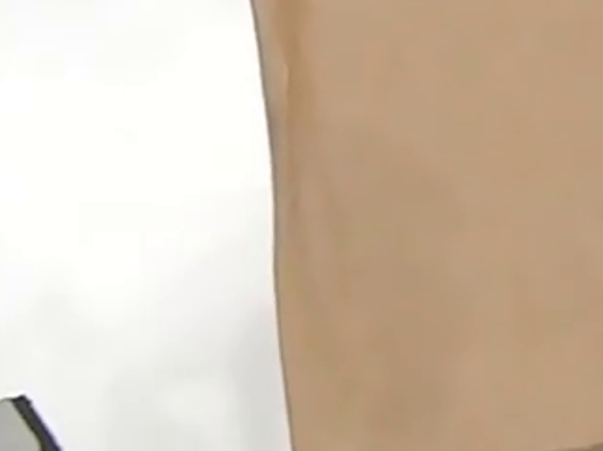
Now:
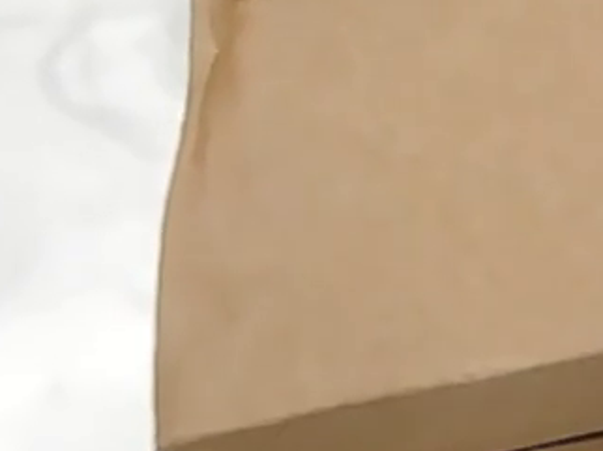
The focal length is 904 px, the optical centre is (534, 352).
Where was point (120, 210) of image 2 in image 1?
out of view
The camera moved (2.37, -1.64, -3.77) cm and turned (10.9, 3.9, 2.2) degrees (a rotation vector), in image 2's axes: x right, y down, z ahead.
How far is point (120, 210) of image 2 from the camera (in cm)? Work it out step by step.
Same point in image 1: out of view, so can't triangulate
Depth ≈ 28.2 cm
